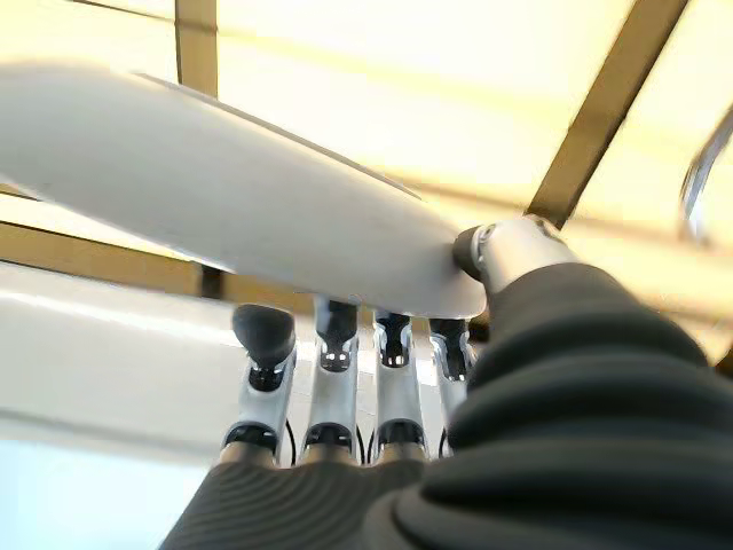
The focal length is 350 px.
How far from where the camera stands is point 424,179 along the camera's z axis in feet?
1.849

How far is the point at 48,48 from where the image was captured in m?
0.480

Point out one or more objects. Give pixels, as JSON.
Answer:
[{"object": "plate", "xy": [229, 183]}]

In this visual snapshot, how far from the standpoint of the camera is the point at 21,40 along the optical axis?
1.567 feet

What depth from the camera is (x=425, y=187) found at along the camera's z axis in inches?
22.46
